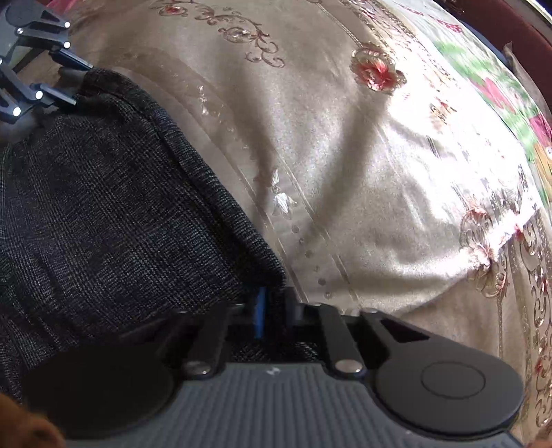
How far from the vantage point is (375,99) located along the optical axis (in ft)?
0.705

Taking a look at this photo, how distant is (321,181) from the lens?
0.180 metres

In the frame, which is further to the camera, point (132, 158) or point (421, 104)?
point (421, 104)

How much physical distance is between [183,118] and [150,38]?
0.139m

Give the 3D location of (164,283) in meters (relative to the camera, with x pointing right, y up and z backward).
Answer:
(-0.059, -0.031, -0.134)

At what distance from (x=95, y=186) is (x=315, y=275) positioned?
0.516 feet

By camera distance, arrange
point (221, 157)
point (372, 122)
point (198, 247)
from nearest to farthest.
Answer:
point (198, 247), point (221, 157), point (372, 122)

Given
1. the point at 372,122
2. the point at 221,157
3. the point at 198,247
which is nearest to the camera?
the point at 198,247

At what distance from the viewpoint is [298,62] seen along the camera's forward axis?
21.8 cm

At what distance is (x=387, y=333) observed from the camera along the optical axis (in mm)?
69

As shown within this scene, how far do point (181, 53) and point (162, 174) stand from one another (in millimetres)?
148

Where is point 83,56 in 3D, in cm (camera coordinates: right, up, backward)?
(-22.4, 20.7, -19.4)

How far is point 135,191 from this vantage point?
14.9 centimetres

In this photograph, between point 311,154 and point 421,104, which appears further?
point 421,104

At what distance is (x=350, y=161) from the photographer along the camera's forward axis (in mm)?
188

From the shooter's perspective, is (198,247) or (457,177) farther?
(457,177)

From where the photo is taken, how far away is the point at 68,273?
0.119 meters

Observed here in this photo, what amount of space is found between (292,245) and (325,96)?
141 mm

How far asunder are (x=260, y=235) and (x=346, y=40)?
0.272m

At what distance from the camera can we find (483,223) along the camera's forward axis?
18.7cm

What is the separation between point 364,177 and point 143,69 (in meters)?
0.226

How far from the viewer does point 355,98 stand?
8.33 inches

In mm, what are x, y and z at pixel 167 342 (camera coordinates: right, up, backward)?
(-28, -31, -62)
